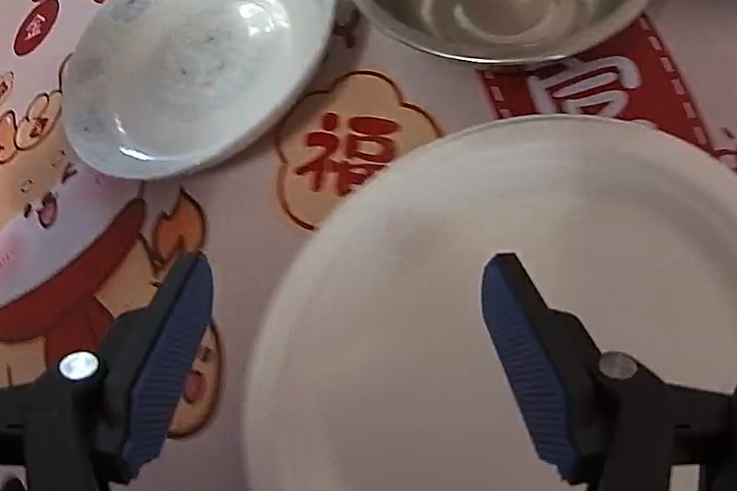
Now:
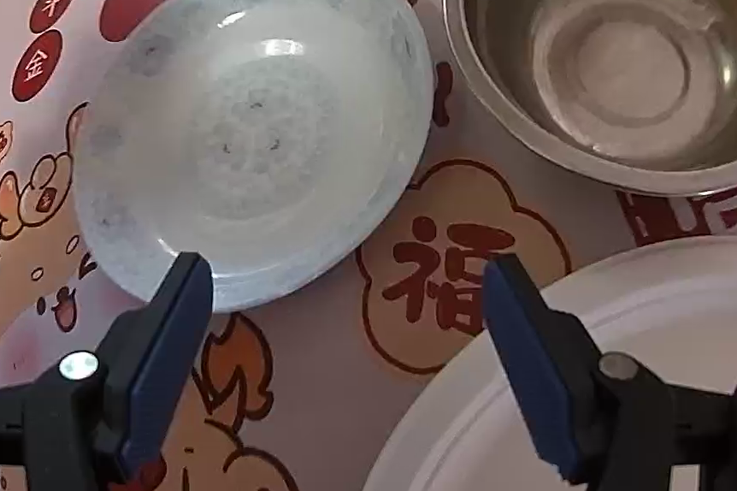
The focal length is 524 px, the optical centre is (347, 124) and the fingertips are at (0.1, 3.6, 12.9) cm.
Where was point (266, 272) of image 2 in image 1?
[204, 152]
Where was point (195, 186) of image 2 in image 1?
[157, 99]
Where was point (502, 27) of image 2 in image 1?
out of view
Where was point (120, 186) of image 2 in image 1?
[100, 104]
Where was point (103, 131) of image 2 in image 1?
[88, 64]
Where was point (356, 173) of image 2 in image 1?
[279, 83]
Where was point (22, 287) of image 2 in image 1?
[13, 199]
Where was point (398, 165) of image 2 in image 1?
[311, 74]
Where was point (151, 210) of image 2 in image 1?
[122, 118]
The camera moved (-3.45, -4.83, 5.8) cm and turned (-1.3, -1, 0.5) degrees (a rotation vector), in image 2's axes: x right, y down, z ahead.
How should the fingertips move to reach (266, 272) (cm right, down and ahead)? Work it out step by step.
In image 1: (204, 152)
Lens distortion: small
With the camera's turn undone = (204, 152) rotated by (1.3, 1, -0.5) degrees = (214, 141)
Parallax in y = 141 - 272 = -131 px
Pixels from centre = 141 - 124 = 17 px
Depth = (focal length * move down - pixels from centre * move ahead) / parallax = (524 * (-4.83) - 17 * 5.8) / (-131) = (-2530.92 - 98.6) / (-131) = -2629.52 / (-131) = 20.1 cm
Right of the camera: about -3.2 cm
Down from the camera: about 5.9 cm
From the fingertips = (right, down, depth) - fingertips = (-3.2, 5.9, 20.1) - (0.1, 3.6, 12.9) = (-3.3, 2.3, 7.2) cm
Would the fingertips close on that exact spot? no
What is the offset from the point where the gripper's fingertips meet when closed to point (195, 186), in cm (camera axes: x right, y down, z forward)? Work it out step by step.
In image 1: (157, 99)
Lens distortion: small
With the camera's turn undone = (157, 99) rotated by (1.3, 1, -0.5) degrees = (167, 89)
Parallax in y = 89 - 186 = -97 px
Pixels from centre = 89 - 124 = -35 px
Depth = (focal length * move down - pixels from centre * move ahead) / parallax = (524 * (-4.83) - (-35) * 5.8) / (-97) = (-2530.92 - (-203)) / (-97) = -2327.92 / (-97) = 24.0 cm
Right of the camera: about -7.2 cm
Down from the camera: about 2.9 cm
From the fingertips = (right, down, depth) - fingertips = (-7.2, 2.9, 24.0) - (0.1, 3.6, 12.9) = (-7.3, -0.7, 11.1) cm
Would the fingertips close on that exact spot? no
